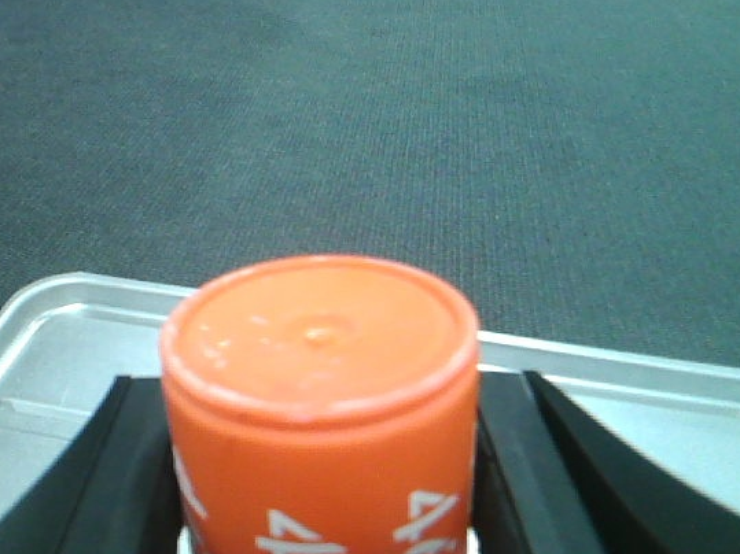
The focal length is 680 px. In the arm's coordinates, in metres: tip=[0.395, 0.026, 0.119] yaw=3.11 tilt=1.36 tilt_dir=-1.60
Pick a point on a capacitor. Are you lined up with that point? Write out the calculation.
Capacitor: at (319, 383)
Where the gripper would land if it went straight down: (318, 403)
Gap right in the image ≈ -0.002 m
Gap up in the image ≈ -0.029 m (measured in the arm's xy plane; from this camera angle, the point appears above the landing spot)
Image right, in the arm's axes = (cos(yaw), sin(yaw)) = (cos(3.11), sin(3.11)) = (-1.000, 0.032)
Image up, in the arm's axes = (-sin(yaw), cos(yaw)) = (-0.032, -1.000)
Move = gap right × image right + gap up × image up = -0.002 × (-1.000, 0.032) + (-0.029) × (-0.032, -1.000) = (0.003, 0.029) m
New position = tip + move = (0.395, 0.026) + (0.003, 0.029) = (0.398, 0.055) m
Length of the move = √(0.003² + 0.029²) = 0.029 m
Lined up (within 0.02 m)? 0.029 ≥ 0.02, so no
